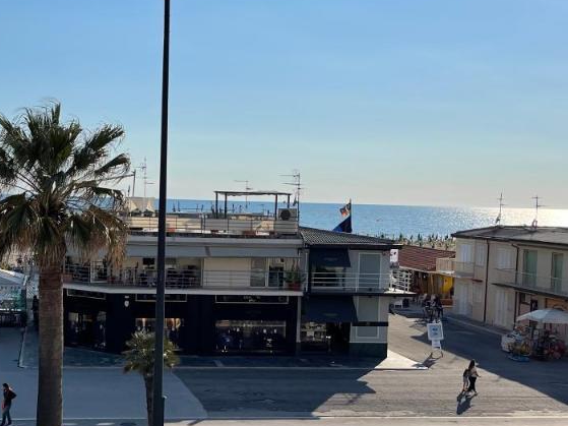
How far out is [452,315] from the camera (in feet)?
195

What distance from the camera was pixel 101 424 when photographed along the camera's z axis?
86.7 feet

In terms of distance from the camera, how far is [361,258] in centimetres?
4211

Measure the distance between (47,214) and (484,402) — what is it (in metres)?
21.2

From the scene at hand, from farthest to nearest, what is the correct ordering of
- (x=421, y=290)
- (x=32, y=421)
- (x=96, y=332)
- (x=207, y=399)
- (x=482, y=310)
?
(x=421, y=290) → (x=482, y=310) → (x=96, y=332) → (x=207, y=399) → (x=32, y=421)

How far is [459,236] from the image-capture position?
2318 inches

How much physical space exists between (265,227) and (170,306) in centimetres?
656

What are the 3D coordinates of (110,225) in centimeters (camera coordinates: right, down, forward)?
(-375, 26, 1845)

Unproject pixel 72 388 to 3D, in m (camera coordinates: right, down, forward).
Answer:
(-7.80, 6.51, 31.15)

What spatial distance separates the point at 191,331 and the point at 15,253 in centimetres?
2232

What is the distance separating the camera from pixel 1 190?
708 inches

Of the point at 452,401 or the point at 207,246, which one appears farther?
the point at 207,246

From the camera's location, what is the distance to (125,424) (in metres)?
26.6

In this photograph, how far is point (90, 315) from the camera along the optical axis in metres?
39.7

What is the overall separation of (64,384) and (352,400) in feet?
35.7

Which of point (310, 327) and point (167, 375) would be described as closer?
point (167, 375)

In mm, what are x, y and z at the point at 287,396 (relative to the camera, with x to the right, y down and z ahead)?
(103, 6877, 32505)

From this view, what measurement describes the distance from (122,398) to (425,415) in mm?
10707

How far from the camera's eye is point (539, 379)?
38690mm

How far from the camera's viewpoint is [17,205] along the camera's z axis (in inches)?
686

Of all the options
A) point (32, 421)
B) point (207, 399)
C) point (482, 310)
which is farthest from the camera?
point (482, 310)

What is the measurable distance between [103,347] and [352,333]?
463 inches
